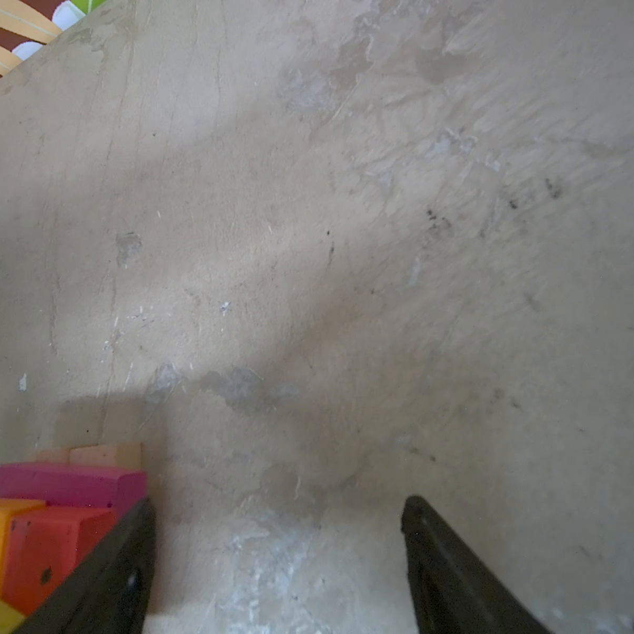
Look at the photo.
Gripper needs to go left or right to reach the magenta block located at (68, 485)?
left
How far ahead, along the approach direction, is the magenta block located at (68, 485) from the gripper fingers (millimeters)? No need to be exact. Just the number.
23
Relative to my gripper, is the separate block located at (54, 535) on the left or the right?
left
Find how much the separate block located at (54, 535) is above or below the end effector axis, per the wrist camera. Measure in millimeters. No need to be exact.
11 down
